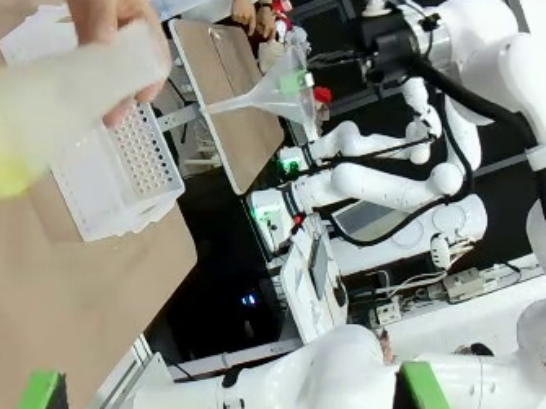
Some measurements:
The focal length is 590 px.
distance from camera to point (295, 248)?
2.09m

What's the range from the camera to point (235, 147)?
1.96m

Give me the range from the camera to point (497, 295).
4.40m

